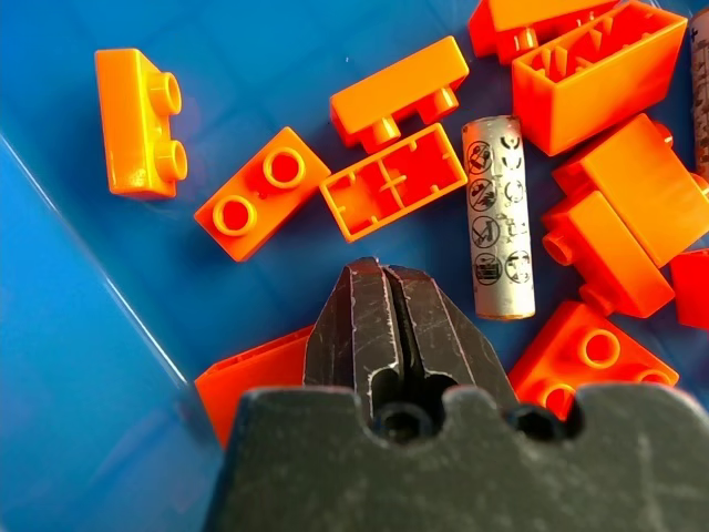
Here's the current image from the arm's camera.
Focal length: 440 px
> Along the viewing direction, how far away is the small grey cylindrical battery at pixel 499,216? (Unit: cm)
10.1
> Judging from the image, how far is the small grey cylindrical battery at pixel 499,216 from pixel 359,272? (Unit: cm)
3.6
> In this picture, how far from the camera is pixel 321,236? (Unit: cm)
11.2
> Does pixel 310,145 sit beyond the 5 cm mark from the camera? Reply YES or NO.
YES.
